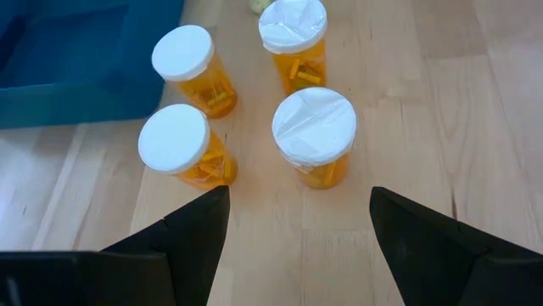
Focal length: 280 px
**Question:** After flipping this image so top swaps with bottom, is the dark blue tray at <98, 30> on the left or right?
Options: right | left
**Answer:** left

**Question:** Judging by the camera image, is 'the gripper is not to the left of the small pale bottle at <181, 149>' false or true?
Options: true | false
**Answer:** true

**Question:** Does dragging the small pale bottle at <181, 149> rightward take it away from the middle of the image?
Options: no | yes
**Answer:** no

